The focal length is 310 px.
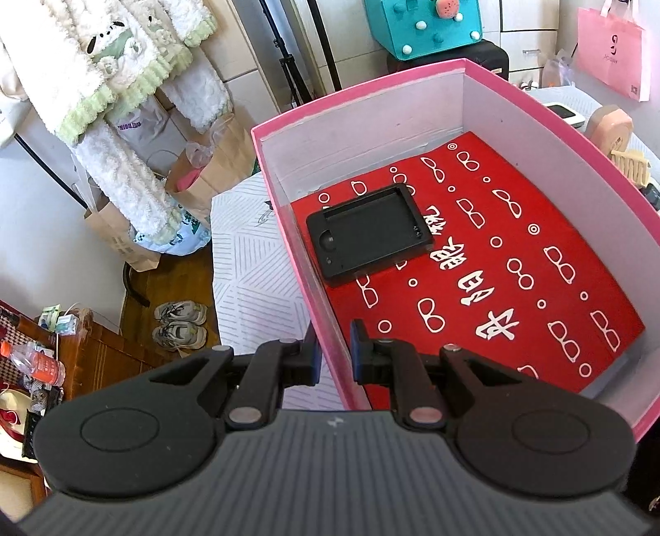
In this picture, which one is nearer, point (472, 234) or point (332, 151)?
point (472, 234)

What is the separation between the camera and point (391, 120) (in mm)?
261

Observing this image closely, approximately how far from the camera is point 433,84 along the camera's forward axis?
0.242m

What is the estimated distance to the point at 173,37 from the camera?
572 mm

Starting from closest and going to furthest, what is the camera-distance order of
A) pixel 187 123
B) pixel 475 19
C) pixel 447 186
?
pixel 447 186
pixel 475 19
pixel 187 123

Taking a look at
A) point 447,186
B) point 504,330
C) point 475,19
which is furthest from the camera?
point 475,19

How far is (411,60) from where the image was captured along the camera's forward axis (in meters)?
0.715

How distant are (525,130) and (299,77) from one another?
109.2cm

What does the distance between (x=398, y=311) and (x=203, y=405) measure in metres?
0.181

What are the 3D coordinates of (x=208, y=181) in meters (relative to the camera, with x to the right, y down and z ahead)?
(-0.346, -0.204, 0.796)

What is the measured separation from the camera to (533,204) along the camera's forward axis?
0.735ft

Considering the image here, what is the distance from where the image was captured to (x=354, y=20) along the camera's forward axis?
0.729m

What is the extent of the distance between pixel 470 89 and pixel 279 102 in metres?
0.979

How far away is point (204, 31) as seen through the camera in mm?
615

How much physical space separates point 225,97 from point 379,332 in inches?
38.79

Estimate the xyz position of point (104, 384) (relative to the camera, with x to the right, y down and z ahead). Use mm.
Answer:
(-559, 321, 552)

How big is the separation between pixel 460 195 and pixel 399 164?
0.070 metres

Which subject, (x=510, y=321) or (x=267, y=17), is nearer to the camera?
(x=510, y=321)

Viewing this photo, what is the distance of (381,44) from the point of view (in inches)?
29.24

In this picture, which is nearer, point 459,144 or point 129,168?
point 459,144

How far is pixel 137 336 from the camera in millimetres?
1071

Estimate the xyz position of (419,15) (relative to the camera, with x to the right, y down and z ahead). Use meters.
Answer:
(0.224, -0.616, 0.594)

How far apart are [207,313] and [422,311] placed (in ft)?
3.297
